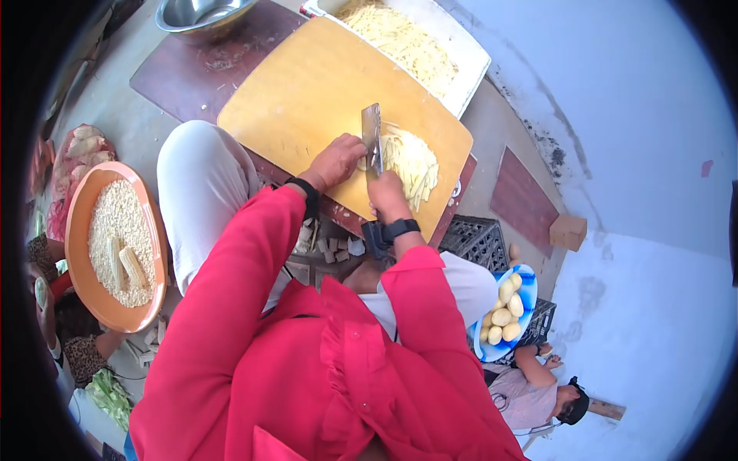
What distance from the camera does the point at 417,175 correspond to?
559 millimetres

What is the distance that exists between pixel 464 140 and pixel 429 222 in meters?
0.280

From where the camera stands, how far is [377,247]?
41.2 cm

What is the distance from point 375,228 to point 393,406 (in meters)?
0.286

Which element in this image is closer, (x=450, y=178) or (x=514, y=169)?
(x=450, y=178)

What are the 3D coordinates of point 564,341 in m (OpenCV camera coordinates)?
(1.540, 0.930, 1.494)

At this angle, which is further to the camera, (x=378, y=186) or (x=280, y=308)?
(x=378, y=186)

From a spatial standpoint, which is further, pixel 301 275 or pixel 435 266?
pixel 301 275

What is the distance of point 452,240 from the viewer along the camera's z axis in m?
0.830

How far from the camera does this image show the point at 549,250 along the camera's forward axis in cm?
149.6

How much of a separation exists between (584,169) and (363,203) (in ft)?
5.322

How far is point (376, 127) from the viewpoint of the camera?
1.392 feet

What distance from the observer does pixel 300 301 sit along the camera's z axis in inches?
14.07

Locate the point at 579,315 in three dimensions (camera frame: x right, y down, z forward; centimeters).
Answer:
(172.7, 73.0, 152.0)

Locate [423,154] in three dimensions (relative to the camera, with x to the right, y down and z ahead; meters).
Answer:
(0.086, -0.201, 0.559)

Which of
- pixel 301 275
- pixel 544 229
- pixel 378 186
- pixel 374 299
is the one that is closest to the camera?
pixel 378 186

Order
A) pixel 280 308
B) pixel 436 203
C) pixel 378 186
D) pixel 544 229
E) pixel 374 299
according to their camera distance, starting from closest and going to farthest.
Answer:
pixel 280 308 → pixel 378 186 → pixel 374 299 → pixel 436 203 → pixel 544 229

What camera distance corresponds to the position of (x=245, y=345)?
0.171m

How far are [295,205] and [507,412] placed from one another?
112.4 centimetres

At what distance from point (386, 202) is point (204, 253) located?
0.297 meters

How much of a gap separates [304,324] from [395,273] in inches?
6.70

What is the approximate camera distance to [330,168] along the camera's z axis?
42.8 cm

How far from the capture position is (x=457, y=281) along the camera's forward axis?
1.492 ft
